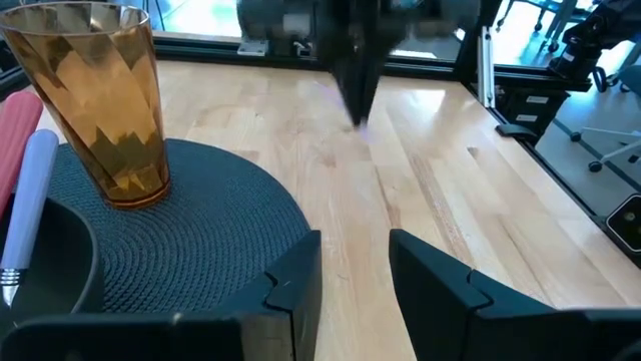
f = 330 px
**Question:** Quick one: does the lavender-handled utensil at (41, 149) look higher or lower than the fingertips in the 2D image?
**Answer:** In the 2D image, the lavender-handled utensil at (41, 149) appears higher than the fingertips.

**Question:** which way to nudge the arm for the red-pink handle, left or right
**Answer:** Left, I think.

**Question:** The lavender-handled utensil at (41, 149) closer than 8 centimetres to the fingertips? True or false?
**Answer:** False

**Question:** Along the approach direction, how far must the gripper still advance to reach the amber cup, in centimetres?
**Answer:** Approximately 12.6 centimetres.

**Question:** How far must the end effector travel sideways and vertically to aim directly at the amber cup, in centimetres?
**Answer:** About 16.5 centimetres left and 6.9 centimetres up.

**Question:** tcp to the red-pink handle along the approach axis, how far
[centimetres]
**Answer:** Something like 10.9 centimetres.

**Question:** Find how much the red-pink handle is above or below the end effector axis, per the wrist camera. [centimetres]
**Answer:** Around 2.8 centimetres up, I think.

